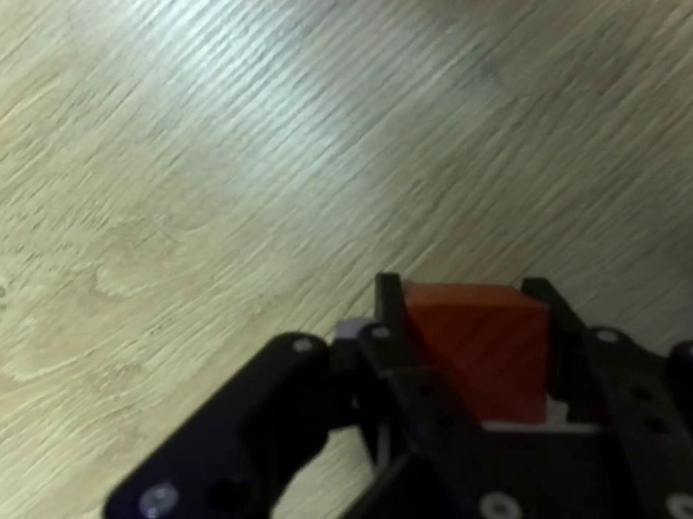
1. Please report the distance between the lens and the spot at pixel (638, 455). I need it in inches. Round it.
3 inches
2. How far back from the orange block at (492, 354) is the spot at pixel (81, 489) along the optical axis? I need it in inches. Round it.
2 inches
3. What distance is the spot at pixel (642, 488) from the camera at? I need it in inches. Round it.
3 inches
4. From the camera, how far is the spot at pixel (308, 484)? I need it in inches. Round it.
7 inches
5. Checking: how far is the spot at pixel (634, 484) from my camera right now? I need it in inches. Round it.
3 inches
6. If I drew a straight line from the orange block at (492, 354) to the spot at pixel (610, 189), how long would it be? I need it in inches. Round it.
3 inches
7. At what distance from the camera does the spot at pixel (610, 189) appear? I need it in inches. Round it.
7 inches
